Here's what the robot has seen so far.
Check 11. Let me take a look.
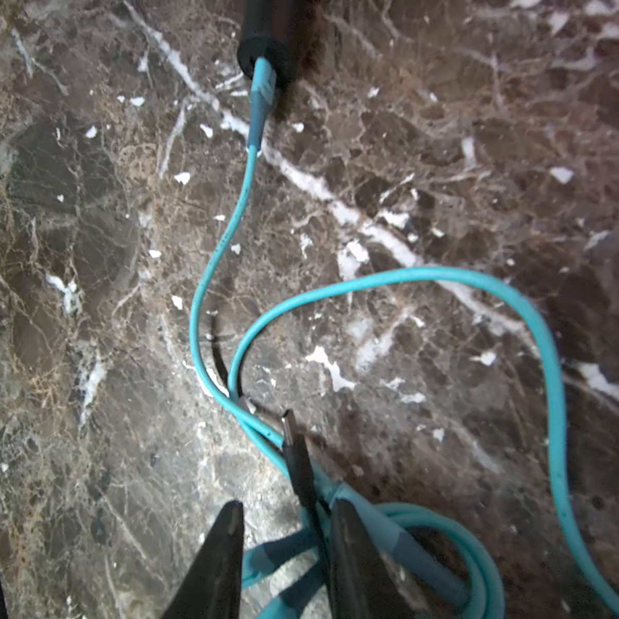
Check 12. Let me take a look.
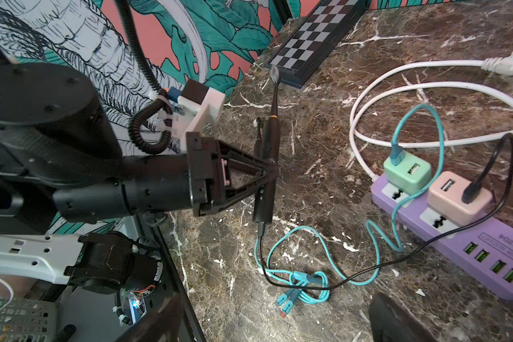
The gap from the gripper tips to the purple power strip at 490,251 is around 226 millimetres.
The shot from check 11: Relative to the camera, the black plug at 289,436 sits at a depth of 112 millimetres.
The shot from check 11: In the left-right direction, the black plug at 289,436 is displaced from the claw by 1 millimetre right.
